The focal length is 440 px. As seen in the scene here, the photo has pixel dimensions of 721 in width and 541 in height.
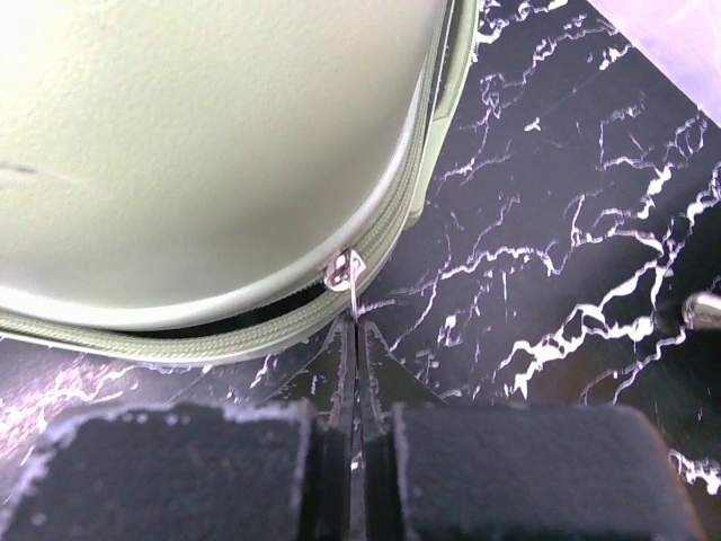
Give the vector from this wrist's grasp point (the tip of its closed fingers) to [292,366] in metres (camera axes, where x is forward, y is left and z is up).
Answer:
(0.103, 0.040, -0.033)

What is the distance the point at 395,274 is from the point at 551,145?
15.6 centimetres

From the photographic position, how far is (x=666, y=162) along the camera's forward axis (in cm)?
33.1

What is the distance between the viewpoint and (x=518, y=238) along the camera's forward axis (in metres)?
0.29

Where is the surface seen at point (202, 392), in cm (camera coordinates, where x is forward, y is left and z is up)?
(24.1, 8.9, -6.4)

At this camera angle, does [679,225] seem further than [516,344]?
Yes

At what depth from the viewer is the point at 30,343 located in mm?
235

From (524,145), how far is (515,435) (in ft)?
1.05

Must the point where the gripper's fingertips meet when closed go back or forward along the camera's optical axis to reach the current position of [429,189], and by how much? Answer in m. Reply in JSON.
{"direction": "forward", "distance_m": 0.146}

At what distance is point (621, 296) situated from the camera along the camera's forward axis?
294 mm

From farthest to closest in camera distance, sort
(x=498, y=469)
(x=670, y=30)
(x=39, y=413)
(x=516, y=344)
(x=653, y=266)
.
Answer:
(x=670, y=30), (x=653, y=266), (x=516, y=344), (x=39, y=413), (x=498, y=469)

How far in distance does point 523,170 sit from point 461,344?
0.13 meters

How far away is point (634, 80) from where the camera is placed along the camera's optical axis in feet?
1.14

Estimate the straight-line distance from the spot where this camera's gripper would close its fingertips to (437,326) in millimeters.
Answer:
131

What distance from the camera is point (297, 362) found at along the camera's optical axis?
0.25 metres

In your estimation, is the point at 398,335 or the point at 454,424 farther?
the point at 398,335

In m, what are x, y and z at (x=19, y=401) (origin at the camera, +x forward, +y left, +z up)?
(0.227, 0.180, -0.066)

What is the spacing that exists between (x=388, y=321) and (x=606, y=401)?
146mm

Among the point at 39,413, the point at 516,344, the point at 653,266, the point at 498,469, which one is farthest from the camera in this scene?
the point at 653,266

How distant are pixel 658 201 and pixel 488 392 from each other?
0.645 ft

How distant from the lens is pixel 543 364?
0.898ft

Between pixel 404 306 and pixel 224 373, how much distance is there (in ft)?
0.37

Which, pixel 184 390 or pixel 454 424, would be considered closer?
pixel 454 424

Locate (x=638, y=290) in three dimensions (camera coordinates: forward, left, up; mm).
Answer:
(298, -186, -10)

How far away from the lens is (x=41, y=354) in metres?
0.23

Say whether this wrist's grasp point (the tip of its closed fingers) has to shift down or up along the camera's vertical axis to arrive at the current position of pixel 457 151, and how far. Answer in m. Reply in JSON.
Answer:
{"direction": "up", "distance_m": 0.105}

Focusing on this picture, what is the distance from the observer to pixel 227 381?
0.24 metres
